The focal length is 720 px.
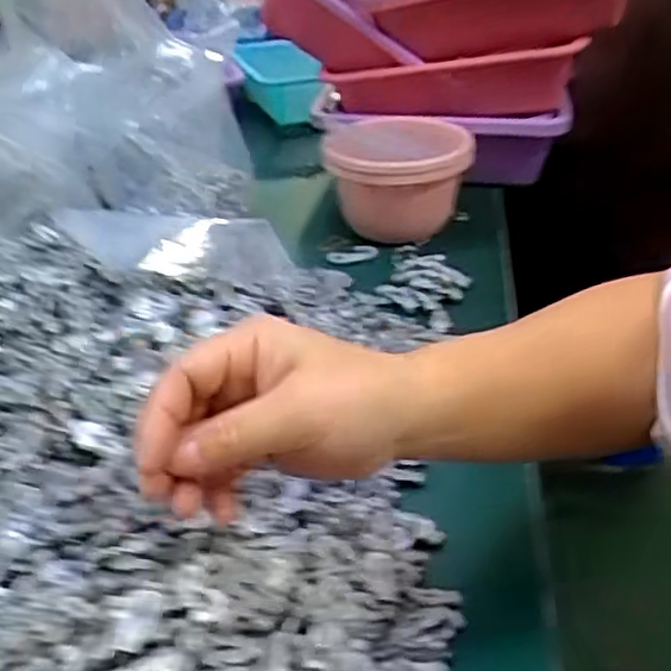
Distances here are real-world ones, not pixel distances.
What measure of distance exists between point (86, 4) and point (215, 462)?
26.27 inches

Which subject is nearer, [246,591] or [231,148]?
[246,591]

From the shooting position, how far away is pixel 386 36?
0.691 m

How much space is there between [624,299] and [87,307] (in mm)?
347

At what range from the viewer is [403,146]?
68.3 centimetres

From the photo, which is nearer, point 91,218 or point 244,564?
point 244,564

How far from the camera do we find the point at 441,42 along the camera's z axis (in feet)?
2.254

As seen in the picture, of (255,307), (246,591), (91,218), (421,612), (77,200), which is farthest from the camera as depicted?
(77,200)

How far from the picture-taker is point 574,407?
34.5 cm

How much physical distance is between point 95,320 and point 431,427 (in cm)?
27.2

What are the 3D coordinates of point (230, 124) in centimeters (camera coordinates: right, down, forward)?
(-11.9, -23.9, 81.2)

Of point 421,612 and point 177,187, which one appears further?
point 177,187

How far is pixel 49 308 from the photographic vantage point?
1.596ft

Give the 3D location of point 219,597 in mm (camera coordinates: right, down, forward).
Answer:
(-51, 115, 316)

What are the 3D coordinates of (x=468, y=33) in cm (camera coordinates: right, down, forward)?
(12.5, -28.3, 67.5)

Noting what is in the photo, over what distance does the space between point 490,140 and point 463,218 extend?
8.4cm

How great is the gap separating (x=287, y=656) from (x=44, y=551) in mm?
127

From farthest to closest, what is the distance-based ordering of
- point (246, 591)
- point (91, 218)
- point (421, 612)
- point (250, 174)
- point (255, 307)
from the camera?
1. point (250, 174)
2. point (91, 218)
3. point (255, 307)
4. point (421, 612)
5. point (246, 591)

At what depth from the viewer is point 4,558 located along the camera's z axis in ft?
1.139

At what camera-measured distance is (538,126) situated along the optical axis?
730 millimetres

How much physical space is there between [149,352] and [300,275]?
0.701 feet

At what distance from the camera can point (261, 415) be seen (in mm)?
278

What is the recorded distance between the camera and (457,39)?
683 mm
